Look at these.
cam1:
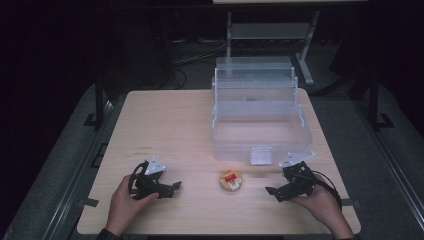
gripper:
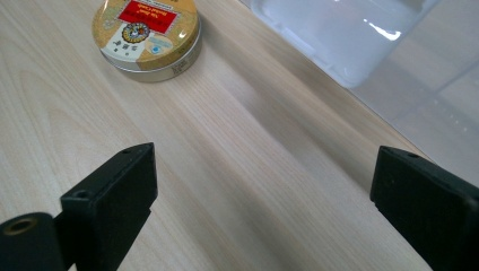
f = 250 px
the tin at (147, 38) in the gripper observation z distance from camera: 16cm
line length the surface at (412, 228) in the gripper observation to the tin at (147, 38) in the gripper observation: 17cm
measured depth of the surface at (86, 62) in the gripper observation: 18cm
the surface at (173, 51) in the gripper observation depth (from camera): 15cm
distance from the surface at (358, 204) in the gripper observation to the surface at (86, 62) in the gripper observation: 21cm
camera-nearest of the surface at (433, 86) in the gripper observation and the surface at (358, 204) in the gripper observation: The surface at (358, 204) in the gripper observation
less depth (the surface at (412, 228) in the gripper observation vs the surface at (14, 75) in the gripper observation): The surface at (412, 228) in the gripper observation
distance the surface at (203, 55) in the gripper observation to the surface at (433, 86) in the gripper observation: 16cm
